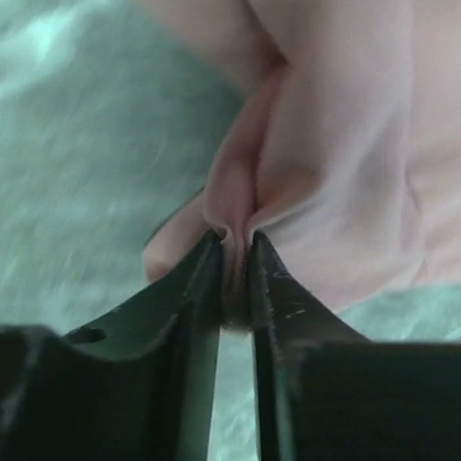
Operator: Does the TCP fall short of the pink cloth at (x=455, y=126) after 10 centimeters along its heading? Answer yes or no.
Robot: no
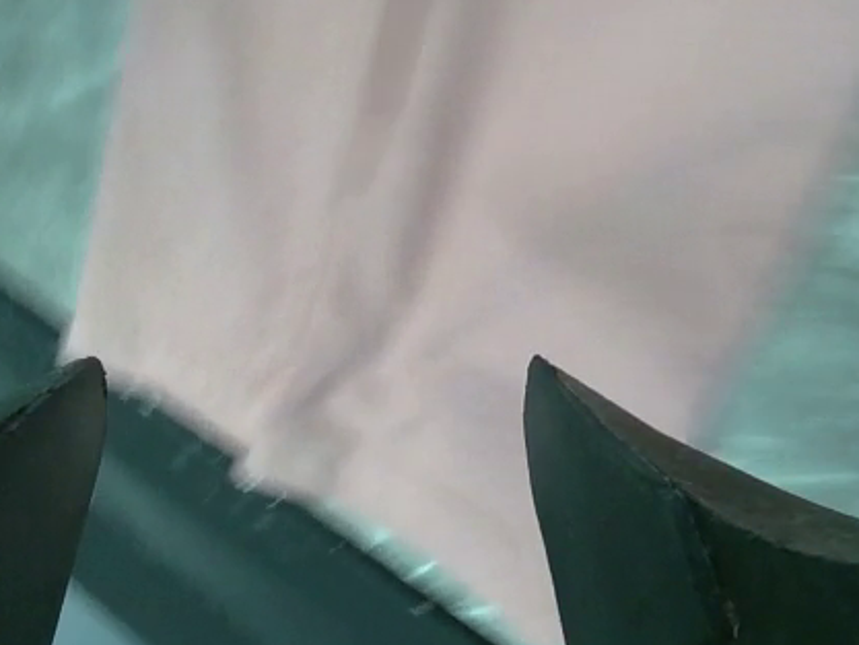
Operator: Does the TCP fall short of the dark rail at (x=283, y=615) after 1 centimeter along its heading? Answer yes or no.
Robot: yes
